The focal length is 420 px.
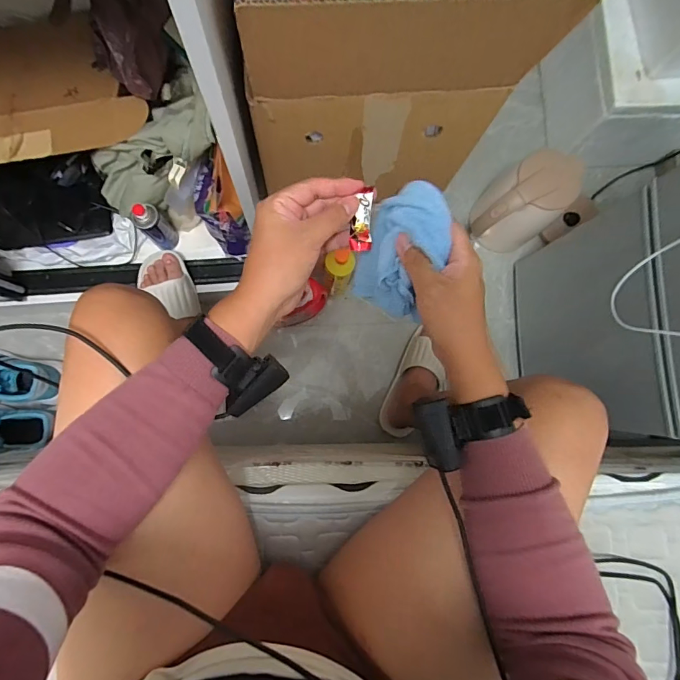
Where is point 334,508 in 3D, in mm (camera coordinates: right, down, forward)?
(-8, 218, 544)

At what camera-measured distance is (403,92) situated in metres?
0.397

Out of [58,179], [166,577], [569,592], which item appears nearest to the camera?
[569,592]

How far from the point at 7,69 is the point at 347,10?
2.877ft

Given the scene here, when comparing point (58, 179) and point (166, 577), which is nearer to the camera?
point (166, 577)

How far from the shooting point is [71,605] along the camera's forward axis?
304 millimetres

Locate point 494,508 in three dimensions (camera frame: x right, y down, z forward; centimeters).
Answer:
(13.9, 15.3, 38.7)

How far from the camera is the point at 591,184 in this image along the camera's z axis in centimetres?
116.5

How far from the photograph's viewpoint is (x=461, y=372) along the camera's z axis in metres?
0.401

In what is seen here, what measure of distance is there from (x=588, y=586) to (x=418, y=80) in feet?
1.515

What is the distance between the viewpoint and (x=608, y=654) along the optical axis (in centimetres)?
33.1

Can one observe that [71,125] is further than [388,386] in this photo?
No

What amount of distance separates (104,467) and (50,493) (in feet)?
0.130

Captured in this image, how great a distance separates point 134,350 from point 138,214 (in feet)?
1.470

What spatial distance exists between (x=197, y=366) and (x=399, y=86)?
0.309 metres

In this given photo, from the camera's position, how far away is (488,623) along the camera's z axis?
38.0cm

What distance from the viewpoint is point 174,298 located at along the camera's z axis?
2.786ft

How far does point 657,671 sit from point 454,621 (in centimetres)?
32.9

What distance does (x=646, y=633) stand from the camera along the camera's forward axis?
53.9cm

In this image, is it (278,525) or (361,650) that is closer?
(361,650)

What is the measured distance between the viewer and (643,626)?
0.541m

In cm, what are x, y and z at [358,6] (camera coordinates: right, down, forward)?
(1.2, -21.8, 27.9)

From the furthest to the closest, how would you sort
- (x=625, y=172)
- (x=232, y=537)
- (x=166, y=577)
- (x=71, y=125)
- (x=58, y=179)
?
(x=625, y=172)
(x=58, y=179)
(x=71, y=125)
(x=232, y=537)
(x=166, y=577)
